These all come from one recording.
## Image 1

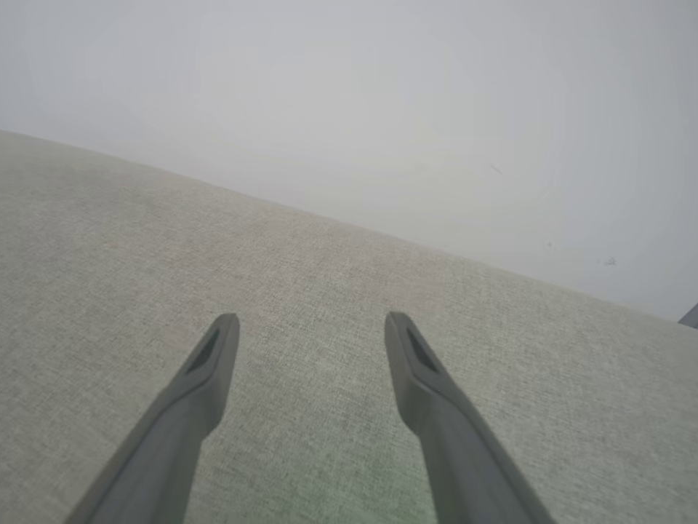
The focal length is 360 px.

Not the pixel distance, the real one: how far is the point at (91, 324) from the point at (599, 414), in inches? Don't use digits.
ten inches
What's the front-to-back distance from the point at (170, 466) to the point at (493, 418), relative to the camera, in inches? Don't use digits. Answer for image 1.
four inches
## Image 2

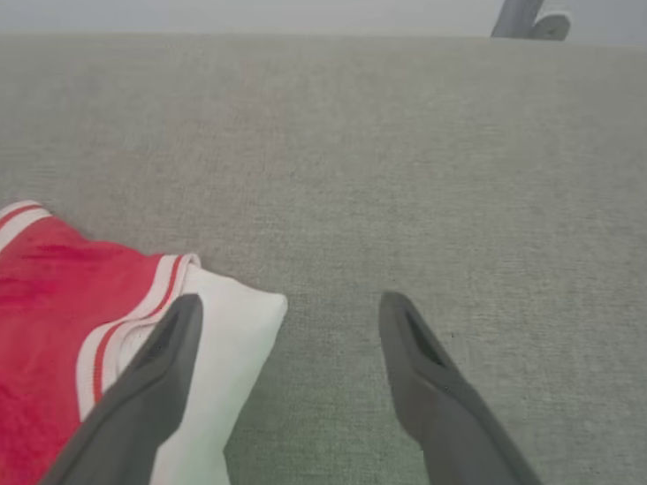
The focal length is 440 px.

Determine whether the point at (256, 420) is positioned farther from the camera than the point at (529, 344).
no
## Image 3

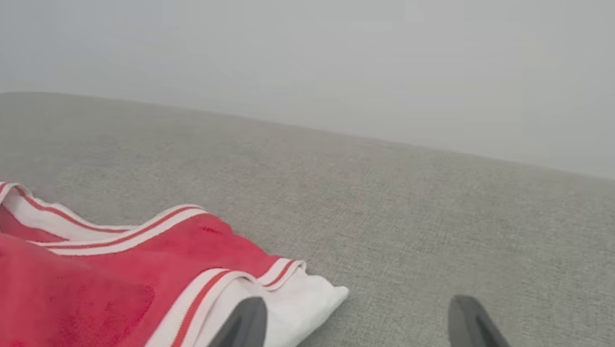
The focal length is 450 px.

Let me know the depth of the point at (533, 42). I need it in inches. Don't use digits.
seventeen inches
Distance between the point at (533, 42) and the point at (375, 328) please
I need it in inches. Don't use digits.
thirteen inches
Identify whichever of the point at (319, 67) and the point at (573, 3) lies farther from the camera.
the point at (319, 67)
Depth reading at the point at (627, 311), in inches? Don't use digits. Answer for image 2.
eight inches
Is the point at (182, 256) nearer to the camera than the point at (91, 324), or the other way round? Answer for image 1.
the point at (91, 324)
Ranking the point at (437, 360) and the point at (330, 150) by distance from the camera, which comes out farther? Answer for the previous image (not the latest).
the point at (330, 150)
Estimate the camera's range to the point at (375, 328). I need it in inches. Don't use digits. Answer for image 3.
eight inches
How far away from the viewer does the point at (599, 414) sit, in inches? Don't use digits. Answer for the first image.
seven inches
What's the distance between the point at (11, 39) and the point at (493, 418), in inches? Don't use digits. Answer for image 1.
twenty-eight inches
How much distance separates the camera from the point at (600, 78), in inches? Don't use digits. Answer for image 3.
sixteen inches
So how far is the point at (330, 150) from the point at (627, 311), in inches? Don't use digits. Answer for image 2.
six inches
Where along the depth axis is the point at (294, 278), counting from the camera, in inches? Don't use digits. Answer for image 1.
nine inches
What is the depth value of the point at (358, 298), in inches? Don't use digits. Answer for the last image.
nine inches
